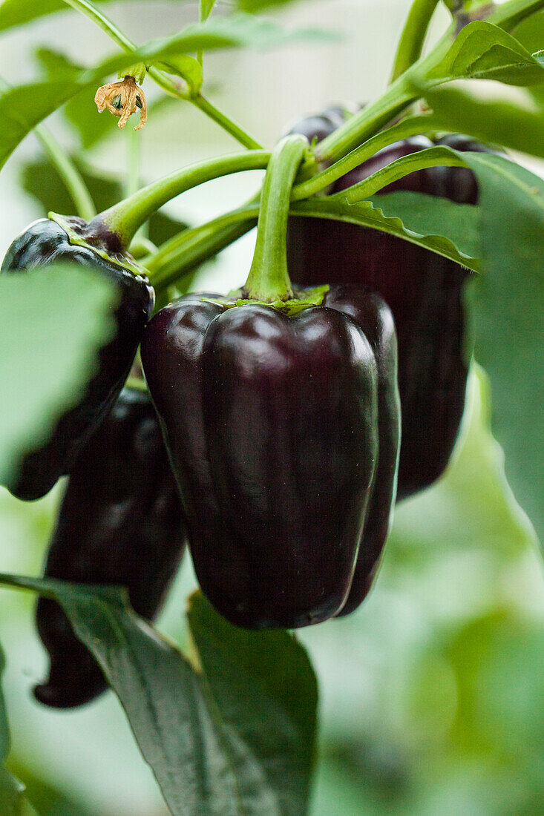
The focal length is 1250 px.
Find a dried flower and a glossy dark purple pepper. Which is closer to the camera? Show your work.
Dried flower: pixel (122, 100), depth ≈ 31.4 cm
Glossy dark purple pepper: pixel (405, 297), depth ≈ 35.1 cm
Comparison: 31.4 < 35.1
Answer: dried flower
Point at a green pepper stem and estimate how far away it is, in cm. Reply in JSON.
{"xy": [168, 191], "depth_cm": 30.7}
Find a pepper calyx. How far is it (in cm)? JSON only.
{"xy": [277, 305], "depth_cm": 30.6}
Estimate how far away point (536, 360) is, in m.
0.247
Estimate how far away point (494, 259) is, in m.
0.251
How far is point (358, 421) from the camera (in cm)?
29.7
